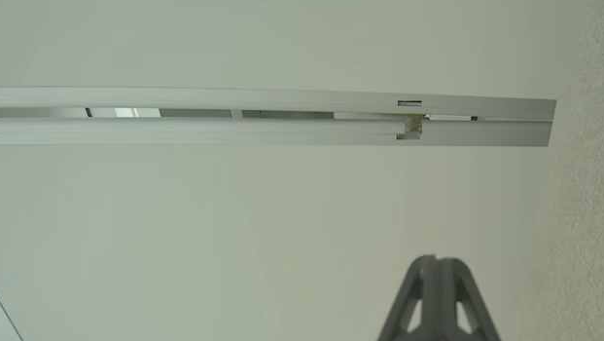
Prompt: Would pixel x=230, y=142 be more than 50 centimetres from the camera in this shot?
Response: yes

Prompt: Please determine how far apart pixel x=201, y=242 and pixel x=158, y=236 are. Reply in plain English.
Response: Around 6.1 centimetres.

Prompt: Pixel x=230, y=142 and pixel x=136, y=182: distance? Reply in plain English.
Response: The distance is about 14.7 centimetres.

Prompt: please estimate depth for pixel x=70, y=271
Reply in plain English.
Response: Around 81.8 centimetres.

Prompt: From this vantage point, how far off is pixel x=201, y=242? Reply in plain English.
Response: 78.6 centimetres or so.

